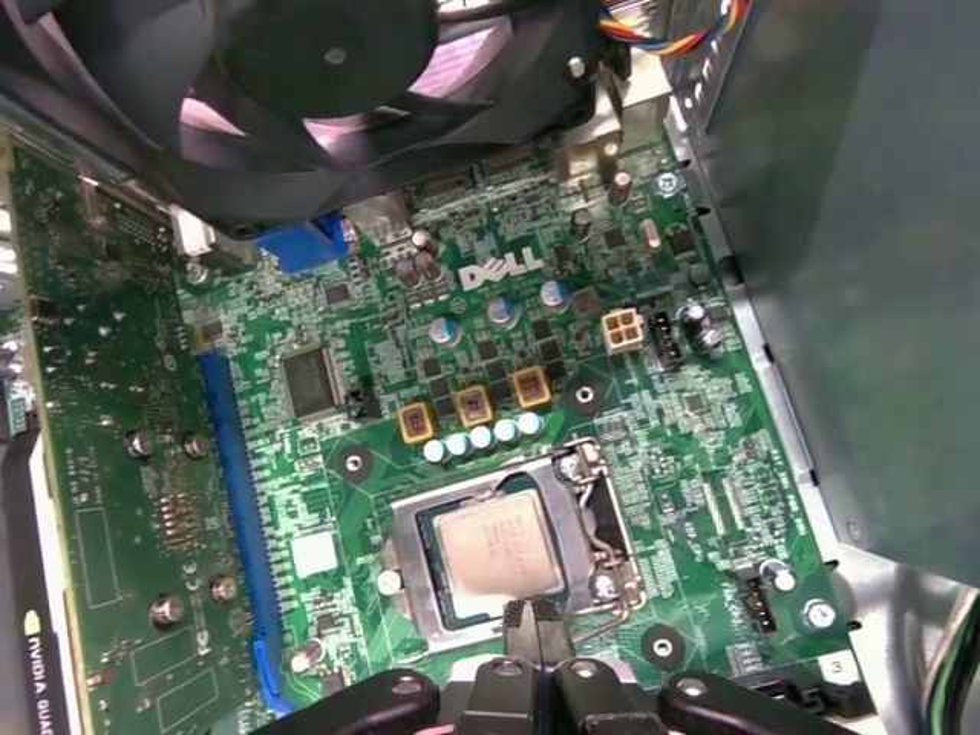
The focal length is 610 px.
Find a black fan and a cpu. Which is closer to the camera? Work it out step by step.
Black fan: at (339, 78), depth ~ 10.8 cm
Cpu: at (493, 545), depth ~ 17.8 cm
Depths: 10.8 < 17.8
Closer: black fan
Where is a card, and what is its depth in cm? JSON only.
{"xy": [92, 461], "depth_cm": 13.8}
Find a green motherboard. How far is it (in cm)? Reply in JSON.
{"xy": [628, 415], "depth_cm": 18.3}
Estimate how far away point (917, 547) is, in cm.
13.4
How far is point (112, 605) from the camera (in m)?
0.13
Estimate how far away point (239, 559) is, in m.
0.18
